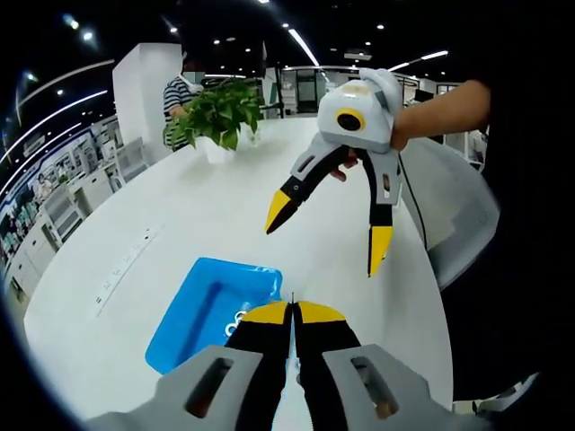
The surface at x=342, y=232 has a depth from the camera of 341 mm.
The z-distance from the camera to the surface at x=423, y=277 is 238 mm.
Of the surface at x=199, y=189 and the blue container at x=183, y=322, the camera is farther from the surface at x=199, y=189.
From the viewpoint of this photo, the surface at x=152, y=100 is 1942 mm away.
